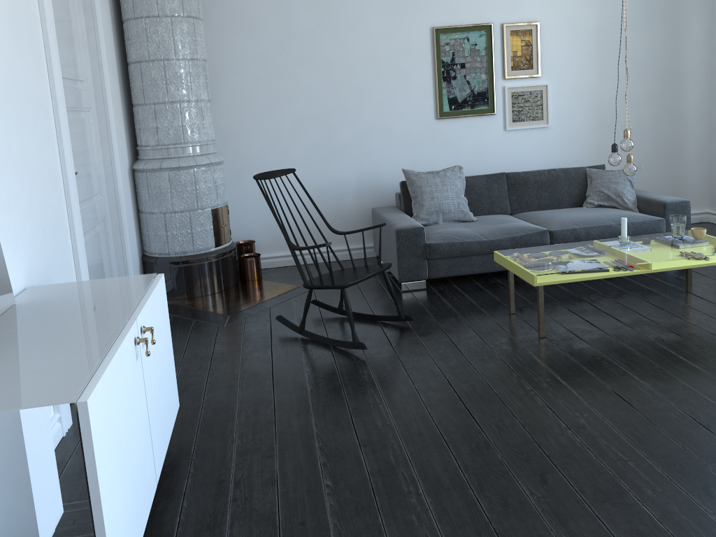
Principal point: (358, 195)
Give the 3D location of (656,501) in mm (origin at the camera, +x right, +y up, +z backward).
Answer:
(1010, -1036, -2081)

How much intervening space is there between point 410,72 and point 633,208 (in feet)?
7.28

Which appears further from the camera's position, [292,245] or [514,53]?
[514,53]

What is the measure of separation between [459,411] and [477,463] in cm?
41

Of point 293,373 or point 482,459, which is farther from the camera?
point 293,373

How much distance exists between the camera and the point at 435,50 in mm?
5489

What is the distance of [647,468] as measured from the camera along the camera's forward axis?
7.44 feet

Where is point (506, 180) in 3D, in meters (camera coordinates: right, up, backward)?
(1.30, 0.13, -5.40)

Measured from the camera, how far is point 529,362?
3.22 m

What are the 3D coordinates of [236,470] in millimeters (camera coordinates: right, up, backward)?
(-479, -1087, -2432)

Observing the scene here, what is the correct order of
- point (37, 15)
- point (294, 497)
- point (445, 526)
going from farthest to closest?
point (37, 15) > point (294, 497) > point (445, 526)

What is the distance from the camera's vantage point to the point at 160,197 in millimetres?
4671

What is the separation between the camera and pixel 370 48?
213 inches

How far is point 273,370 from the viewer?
11.1 feet

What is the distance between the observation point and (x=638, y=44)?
5.80 m

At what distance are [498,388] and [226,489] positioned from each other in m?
1.35

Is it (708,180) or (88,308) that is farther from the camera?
(88,308)

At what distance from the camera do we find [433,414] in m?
2.76

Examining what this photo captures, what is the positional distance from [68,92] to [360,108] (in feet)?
8.40

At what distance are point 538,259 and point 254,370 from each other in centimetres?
927

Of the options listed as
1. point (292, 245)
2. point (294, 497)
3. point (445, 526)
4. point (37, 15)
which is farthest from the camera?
point (292, 245)

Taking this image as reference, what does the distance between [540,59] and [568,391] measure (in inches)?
142

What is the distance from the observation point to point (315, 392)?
3.05m
